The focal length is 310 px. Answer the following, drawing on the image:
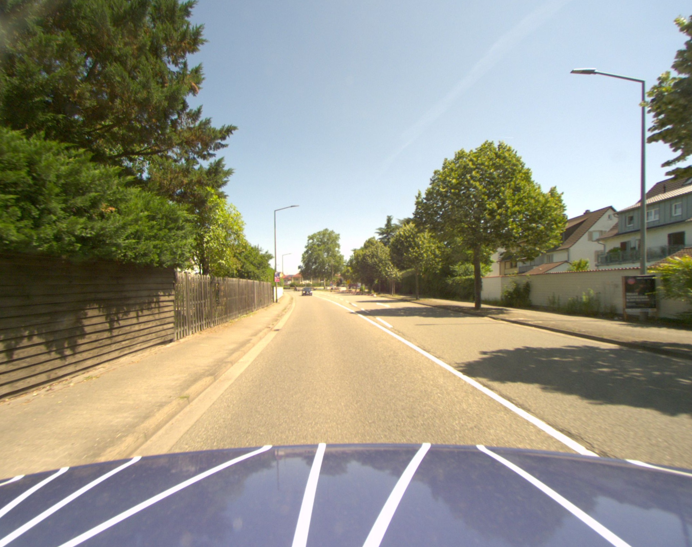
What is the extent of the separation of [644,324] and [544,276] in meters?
27.9

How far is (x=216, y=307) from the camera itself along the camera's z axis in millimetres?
11077

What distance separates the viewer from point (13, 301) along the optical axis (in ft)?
12.1

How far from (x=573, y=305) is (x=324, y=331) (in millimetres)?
11724

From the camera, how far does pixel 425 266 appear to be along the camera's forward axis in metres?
27.1

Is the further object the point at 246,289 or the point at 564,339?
the point at 246,289

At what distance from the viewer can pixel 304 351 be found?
7.72m

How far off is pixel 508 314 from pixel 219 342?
16932mm

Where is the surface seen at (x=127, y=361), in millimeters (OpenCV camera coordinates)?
(-4454, 1781, 5826)

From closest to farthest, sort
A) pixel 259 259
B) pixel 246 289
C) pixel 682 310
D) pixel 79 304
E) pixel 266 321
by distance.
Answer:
pixel 79 304, pixel 682 310, pixel 266 321, pixel 246 289, pixel 259 259

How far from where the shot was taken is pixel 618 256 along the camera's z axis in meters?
31.8

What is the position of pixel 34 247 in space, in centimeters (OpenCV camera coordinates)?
(-362, -30, 331)

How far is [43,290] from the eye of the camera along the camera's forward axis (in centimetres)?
412

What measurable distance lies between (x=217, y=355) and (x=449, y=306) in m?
22.6

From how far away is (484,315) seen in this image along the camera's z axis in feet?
58.4

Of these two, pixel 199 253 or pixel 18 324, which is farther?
pixel 199 253

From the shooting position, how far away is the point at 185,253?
7.23 meters

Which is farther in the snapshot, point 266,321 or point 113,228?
point 266,321

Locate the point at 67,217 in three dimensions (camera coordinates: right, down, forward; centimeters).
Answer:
(-364, -73, 378)

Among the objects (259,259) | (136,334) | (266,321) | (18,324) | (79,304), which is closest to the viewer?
(18,324)

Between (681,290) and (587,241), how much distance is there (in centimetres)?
3788

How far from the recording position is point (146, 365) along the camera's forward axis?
591 centimetres

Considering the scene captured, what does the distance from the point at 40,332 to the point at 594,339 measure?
1351 centimetres
